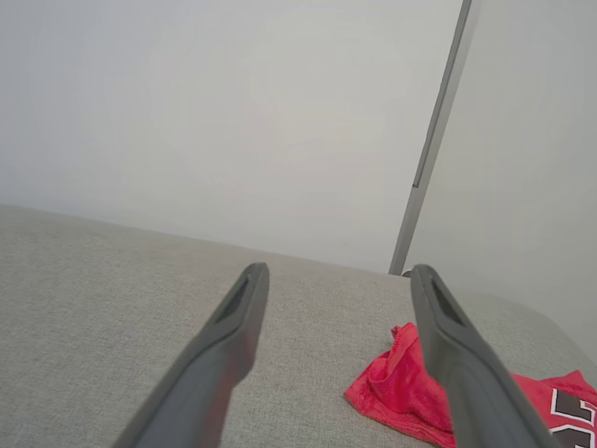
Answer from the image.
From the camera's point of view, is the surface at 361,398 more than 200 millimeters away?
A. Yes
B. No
A

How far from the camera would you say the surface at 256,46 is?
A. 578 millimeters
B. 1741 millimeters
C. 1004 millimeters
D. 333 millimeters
A

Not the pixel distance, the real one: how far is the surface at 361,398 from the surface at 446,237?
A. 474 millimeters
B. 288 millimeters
A

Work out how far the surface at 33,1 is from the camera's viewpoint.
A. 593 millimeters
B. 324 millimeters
A

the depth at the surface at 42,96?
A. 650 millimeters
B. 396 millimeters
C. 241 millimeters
A

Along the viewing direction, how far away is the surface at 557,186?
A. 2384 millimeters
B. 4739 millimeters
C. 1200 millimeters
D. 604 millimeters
D

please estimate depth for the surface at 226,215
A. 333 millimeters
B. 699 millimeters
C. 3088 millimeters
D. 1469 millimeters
B

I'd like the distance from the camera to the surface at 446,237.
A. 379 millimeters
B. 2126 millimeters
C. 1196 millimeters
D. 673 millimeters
D

